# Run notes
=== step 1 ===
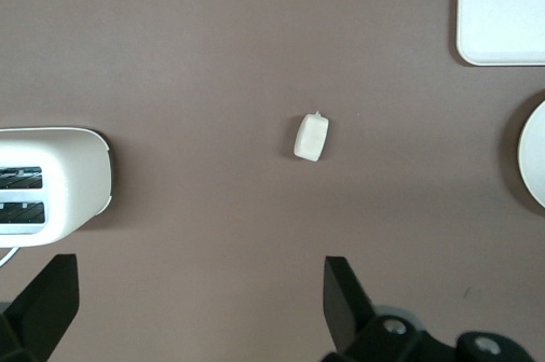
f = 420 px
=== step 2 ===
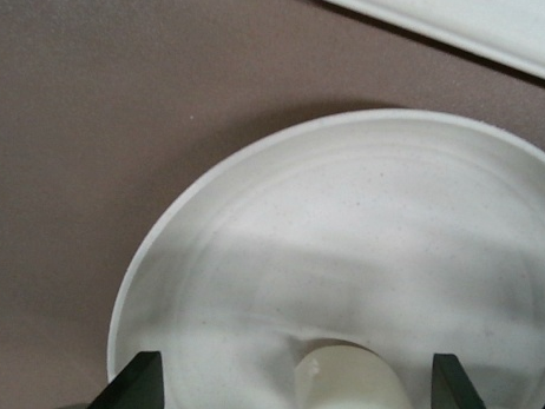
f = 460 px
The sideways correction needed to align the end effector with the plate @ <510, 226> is 8 cm right.
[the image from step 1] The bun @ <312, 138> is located 44 cm from the end effector's fingertips.
